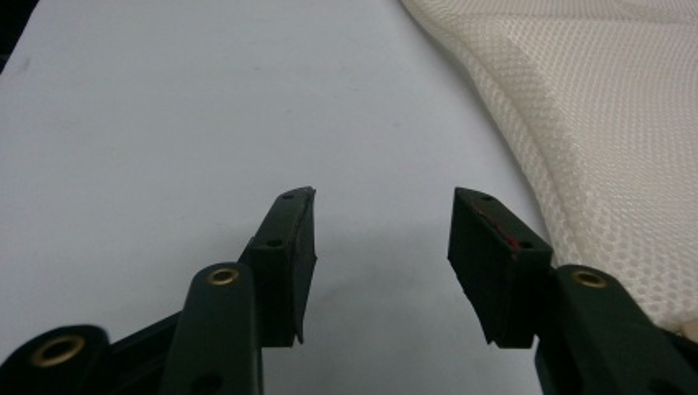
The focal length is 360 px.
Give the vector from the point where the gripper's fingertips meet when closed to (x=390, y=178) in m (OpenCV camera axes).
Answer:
(0.009, -0.016, 0.044)

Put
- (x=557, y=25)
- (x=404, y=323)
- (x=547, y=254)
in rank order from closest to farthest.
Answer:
(x=547, y=254) → (x=404, y=323) → (x=557, y=25)

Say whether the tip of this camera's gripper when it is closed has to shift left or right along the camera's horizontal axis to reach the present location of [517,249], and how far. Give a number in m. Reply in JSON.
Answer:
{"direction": "right", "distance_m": 0.024}

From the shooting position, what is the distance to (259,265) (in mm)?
73

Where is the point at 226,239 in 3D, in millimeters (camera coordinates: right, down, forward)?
(-45, 15, 132)

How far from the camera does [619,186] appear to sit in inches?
6.51

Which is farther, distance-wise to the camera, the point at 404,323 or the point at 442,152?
the point at 442,152

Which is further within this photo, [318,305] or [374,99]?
[374,99]

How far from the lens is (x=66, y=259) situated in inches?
4.78

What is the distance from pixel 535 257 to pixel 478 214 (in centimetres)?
1.8

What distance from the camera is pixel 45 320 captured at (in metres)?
0.109

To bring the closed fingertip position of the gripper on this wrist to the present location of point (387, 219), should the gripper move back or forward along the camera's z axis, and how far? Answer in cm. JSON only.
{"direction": "forward", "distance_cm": 3.0}

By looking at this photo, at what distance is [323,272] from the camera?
0.420 feet

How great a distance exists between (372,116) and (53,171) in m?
0.139

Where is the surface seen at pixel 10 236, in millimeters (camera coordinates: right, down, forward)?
(-120, 14, 125)

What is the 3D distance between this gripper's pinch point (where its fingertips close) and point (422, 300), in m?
0.035

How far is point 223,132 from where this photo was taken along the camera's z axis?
0.164 metres

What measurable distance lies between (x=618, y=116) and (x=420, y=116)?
0.111 m

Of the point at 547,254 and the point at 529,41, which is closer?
the point at 547,254

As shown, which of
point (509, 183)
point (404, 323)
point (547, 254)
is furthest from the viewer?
point (509, 183)

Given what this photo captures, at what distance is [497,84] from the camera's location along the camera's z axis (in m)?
0.192

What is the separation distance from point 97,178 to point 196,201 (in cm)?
4.2

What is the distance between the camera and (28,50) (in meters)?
0.186

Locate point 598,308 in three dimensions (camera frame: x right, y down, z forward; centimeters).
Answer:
(4.2, 1.9, 5.9)

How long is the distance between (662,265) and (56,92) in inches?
10.80

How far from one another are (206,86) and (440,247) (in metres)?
0.139

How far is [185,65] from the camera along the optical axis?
18.9 centimetres
